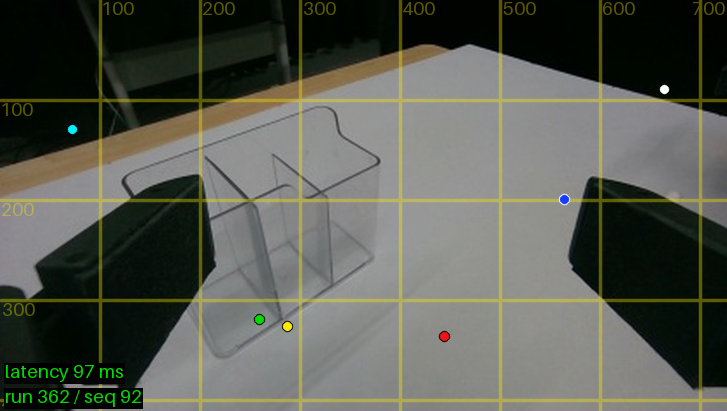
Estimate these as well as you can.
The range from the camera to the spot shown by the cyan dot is 1559 mm.
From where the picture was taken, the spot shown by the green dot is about 225 mm away.
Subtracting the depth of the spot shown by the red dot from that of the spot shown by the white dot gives 382 mm.
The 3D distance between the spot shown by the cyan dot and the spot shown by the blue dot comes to 1894 mm.
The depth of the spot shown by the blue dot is 341 mm.
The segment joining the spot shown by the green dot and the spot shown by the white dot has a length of 736 mm.
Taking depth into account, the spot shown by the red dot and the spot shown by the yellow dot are 101 mm apart.
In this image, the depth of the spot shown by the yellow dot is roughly 240 mm.
